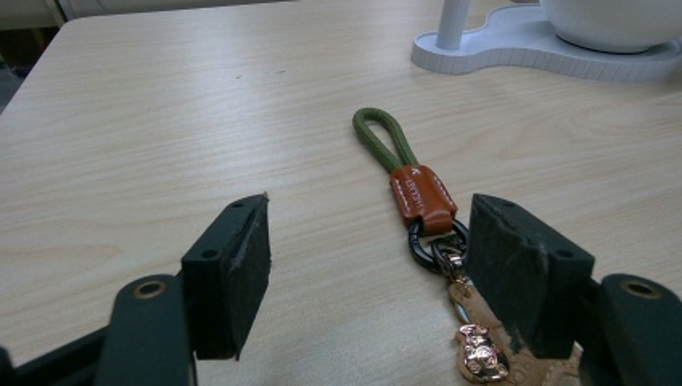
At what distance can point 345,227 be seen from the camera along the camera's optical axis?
16.0 centimetres

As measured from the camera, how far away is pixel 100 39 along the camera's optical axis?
322mm

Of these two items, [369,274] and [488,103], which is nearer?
[369,274]

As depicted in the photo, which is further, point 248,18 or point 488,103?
point 248,18

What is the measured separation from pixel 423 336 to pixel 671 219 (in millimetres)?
146

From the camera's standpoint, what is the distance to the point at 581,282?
0.216ft

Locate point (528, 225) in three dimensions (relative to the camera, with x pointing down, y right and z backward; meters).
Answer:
(0.007, 0.042, -0.078)

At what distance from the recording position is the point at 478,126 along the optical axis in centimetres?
22.8

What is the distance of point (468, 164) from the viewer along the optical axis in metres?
0.198

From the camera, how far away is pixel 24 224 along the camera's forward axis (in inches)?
6.14

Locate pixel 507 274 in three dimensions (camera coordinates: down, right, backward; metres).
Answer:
(0.019, 0.038, -0.080)

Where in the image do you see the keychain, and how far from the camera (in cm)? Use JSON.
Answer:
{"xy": [419, 197], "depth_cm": 15.9}

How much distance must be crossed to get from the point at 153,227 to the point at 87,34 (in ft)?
0.942

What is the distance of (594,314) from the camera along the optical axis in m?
0.062

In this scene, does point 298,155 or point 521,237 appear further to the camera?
point 298,155

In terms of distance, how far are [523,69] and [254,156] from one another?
0.799 ft

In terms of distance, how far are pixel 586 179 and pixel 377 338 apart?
15.3 centimetres

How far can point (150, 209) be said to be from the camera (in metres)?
0.165
